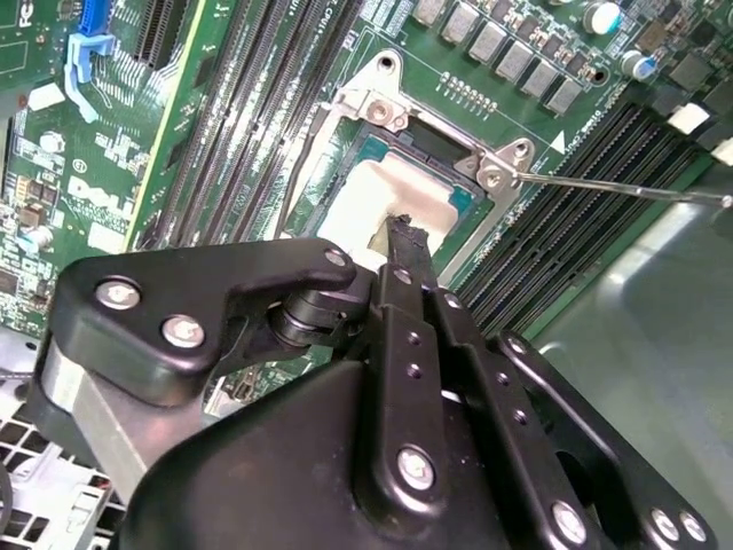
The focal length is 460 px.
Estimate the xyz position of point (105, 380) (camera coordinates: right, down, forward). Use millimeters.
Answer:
(-39, 16, 67)

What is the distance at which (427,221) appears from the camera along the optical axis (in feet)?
0.556

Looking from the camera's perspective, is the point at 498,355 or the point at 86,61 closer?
the point at 498,355

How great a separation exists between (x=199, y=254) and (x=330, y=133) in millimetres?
84

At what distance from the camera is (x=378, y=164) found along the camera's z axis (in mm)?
159

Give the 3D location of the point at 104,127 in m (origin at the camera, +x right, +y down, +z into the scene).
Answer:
(-0.093, -0.051, 0.161)

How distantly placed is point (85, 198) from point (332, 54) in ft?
0.368

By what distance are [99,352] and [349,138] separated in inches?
4.55

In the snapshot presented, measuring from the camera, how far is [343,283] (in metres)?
0.111

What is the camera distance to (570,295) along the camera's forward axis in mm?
194

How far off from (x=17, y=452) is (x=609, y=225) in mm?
304

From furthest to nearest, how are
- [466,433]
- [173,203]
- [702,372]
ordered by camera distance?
[173,203]
[702,372]
[466,433]

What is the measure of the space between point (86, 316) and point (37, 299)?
0.586 feet

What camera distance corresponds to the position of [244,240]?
7.16 inches

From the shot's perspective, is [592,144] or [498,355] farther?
[592,144]

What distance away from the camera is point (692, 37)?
0.140 metres

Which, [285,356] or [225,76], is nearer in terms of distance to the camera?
[285,356]

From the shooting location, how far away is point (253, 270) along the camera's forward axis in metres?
0.095

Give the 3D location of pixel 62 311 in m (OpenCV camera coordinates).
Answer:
(-0.045, 0.006, 0.066)

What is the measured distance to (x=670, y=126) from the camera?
15.0 centimetres

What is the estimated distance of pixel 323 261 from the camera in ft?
0.364

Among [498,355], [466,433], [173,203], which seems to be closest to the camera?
[466,433]

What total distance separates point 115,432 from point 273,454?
0.022 metres
